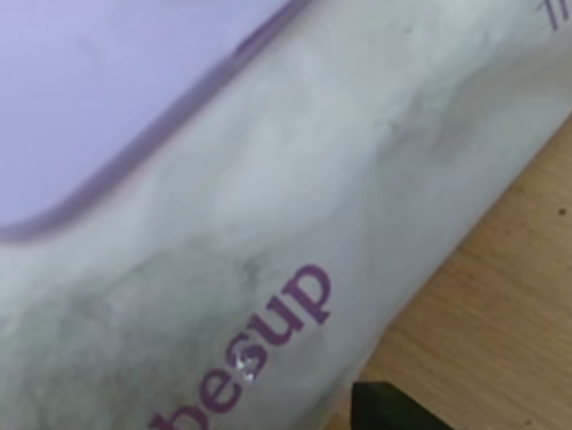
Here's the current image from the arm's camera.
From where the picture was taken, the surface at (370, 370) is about 5.9 in away.
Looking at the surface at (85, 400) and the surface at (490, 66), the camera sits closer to the surface at (85, 400).
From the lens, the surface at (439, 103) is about 4.3 in away.
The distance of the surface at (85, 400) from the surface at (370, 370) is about 3.1 in.
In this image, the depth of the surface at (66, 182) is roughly 3.5 in.
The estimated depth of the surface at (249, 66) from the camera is 3.9 in.
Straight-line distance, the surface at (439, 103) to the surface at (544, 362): 2.8 in.
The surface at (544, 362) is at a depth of 5.9 in.
